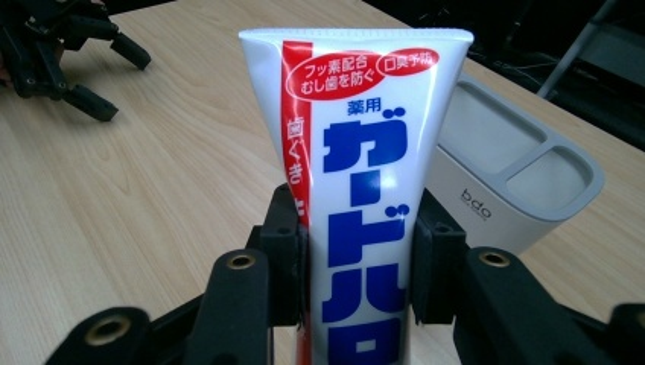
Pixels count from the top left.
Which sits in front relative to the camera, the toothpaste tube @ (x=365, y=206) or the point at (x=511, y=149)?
the toothpaste tube @ (x=365, y=206)
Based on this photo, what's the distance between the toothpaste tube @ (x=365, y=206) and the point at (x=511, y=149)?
0.192 m
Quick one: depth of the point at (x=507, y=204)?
0.175 m
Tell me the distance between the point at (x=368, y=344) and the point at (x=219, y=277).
0.045 m
